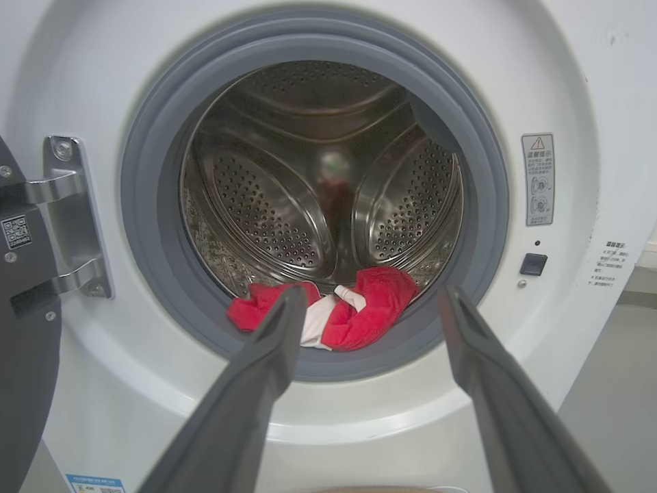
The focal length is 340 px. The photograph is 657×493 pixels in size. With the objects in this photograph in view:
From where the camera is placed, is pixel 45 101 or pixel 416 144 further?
pixel 416 144

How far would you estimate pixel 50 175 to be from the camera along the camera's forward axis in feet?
0.91

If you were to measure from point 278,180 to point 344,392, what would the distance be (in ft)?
1.36

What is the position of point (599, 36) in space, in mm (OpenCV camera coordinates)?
(188, -148, 208)

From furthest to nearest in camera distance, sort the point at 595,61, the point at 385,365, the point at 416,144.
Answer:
the point at 416,144, the point at 385,365, the point at 595,61

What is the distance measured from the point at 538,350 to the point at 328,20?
35.2cm

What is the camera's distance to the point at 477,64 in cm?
23.6

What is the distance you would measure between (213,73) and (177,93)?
3.0 cm

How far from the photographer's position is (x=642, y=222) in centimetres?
25.8

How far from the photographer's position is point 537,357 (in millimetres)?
320

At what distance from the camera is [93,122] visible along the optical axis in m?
0.27

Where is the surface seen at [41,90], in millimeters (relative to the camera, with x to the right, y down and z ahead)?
(-202, -111, 255)

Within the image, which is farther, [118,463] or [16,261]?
[118,463]

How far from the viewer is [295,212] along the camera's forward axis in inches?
26.33

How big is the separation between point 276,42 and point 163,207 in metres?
0.17

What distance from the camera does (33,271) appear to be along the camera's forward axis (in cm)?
25.9

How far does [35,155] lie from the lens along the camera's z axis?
27.3 centimetres

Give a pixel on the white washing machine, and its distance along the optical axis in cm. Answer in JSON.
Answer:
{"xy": [619, 102], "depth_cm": 22.3}
